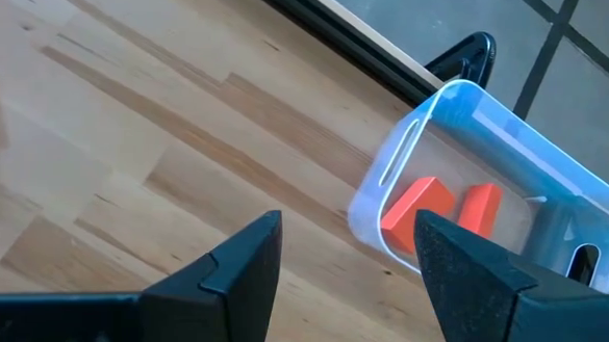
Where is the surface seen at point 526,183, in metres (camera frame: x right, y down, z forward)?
(0.221, 0.012, 0.325)

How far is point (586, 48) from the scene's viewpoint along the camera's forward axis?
1.559 meters

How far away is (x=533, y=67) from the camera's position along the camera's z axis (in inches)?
57.47

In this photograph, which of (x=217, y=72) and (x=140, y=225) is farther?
(x=217, y=72)

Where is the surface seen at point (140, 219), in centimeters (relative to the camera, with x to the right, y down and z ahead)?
(-12.2, 3.6, 25.8)

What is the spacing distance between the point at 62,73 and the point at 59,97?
19 millimetres

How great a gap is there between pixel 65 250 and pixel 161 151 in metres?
0.094

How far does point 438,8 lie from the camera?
4.506 ft

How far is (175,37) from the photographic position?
0.914ft

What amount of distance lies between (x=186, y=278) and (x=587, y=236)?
0.358 metres

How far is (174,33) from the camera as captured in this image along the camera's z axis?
10.97 inches

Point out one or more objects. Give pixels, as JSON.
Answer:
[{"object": "clear bin", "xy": [480, 186]}]

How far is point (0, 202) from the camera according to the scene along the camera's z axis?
0.239 metres

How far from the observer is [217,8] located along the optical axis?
11.38 inches

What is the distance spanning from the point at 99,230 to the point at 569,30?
2063 millimetres

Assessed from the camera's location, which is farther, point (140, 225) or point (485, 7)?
point (485, 7)

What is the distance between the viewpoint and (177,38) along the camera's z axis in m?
0.279

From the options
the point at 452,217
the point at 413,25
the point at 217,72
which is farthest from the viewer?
the point at 413,25
